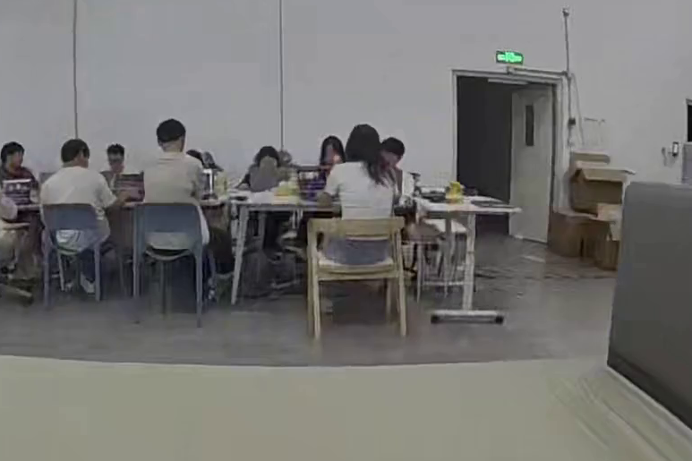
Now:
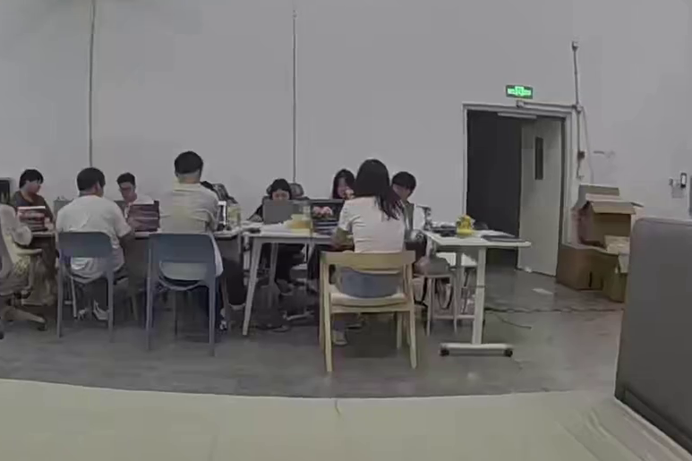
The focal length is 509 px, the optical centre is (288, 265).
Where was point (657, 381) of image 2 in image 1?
[651, 350]
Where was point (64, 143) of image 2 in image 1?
[48, 116]
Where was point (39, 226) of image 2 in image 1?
[25, 200]
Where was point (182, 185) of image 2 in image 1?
[166, 154]
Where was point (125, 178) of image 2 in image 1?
[114, 150]
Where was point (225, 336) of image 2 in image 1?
[212, 306]
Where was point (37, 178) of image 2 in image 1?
[18, 150]
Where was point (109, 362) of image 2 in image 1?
[97, 335]
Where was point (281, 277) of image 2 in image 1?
[269, 245]
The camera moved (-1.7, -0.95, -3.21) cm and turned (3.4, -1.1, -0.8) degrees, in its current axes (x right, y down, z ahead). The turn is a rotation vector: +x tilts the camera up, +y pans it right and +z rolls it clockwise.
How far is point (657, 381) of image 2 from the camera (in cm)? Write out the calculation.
Same point in image 1: (651, 350)
Lens distortion: too large to triangulate
Depth ≈ 105.2 cm
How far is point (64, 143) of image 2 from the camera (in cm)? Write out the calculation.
Same point in image 1: (48, 116)
Lens distortion: too large to triangulate
Depth ≈ 600.1 cm
